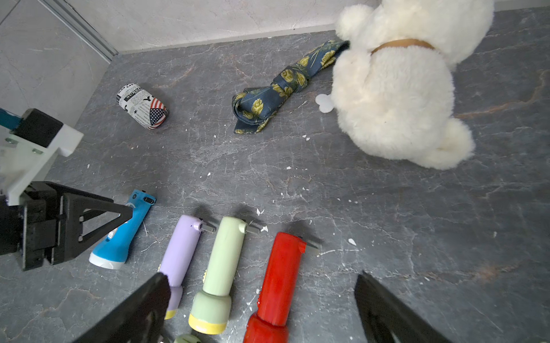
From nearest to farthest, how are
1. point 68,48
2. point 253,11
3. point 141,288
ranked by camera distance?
point 141,288
point 253,11
point 68,48

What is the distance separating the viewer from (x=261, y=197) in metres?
0.283

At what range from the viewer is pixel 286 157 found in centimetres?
29.2

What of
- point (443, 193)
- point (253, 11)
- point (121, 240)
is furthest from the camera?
point (253, 11)

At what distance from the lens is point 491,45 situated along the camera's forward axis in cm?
25.4

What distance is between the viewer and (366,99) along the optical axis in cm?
18.3

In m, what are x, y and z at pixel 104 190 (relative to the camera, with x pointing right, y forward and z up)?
(-0.328, 0.395, -0.036)

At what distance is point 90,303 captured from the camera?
1.038 ft

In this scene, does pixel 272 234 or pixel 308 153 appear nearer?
pixel 272 234

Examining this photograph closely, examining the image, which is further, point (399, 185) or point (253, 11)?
point (253, 11)

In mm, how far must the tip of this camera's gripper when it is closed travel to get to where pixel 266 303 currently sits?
136

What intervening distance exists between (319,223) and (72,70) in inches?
30.59

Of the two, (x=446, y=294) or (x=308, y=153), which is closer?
(x=446, y=294)

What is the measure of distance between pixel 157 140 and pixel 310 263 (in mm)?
358

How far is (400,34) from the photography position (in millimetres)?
196

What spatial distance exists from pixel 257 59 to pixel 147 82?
0.292 m

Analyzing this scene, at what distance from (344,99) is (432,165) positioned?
0.126 metres

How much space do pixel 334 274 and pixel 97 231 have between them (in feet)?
0.959

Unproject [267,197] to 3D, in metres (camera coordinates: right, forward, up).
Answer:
(0.004, 0.281, -0.034)

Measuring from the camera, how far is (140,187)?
1.201ft

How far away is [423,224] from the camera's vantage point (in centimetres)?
21.3

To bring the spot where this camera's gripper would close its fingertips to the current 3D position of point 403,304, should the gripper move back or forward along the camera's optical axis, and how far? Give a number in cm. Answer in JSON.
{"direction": "back", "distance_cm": 2.3}

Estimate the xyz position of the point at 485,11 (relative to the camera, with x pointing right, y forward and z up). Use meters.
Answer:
(0.228, 0.199, 0.155)

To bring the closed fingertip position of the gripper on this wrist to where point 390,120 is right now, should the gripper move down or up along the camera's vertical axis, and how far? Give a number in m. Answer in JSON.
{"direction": "up", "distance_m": 0.095}

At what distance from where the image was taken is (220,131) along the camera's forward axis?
350 mm

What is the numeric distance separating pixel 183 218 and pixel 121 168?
0.759ft

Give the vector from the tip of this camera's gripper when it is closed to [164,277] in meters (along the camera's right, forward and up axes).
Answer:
(-0.043, -0.013, 0.008)
